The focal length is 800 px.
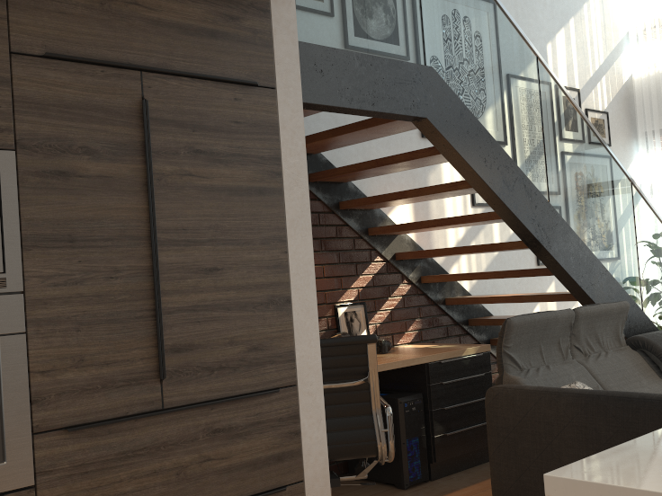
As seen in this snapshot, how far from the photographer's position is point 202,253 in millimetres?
2800

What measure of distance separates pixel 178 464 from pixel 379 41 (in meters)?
2.21

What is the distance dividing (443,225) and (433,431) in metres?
1.24

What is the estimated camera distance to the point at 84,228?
249cm

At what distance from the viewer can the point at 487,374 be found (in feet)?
16.9

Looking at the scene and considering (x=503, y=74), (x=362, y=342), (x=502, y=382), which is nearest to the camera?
(x=362, y=342)

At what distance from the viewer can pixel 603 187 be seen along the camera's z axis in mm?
5233

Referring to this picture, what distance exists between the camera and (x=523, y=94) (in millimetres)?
4664

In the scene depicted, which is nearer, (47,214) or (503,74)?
(47,214)

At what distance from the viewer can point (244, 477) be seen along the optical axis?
2.85 meters

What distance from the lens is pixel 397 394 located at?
4.77 metres

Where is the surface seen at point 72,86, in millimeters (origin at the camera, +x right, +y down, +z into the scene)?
(-822, -513, 2505)

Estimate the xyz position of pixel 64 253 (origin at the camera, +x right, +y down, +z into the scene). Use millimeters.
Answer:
(-828, 18, 2442)

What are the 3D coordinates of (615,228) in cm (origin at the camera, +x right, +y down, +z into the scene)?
(186, -13, 530)

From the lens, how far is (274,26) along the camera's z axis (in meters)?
3.12

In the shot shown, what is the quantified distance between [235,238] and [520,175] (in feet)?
7.09

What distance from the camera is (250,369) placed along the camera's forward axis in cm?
290

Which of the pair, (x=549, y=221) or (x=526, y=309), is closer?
(x=549, y=221)

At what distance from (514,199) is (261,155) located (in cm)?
191

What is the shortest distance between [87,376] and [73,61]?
1.00 m

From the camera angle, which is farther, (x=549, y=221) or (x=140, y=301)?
(x=549, y=221)

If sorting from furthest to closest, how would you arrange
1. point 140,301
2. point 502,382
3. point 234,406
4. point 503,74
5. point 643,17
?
1. point 643,17
2. point 503,74
3. point 502,382
4. point 234,406
5. point 140,301

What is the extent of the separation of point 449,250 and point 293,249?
7.48 feet
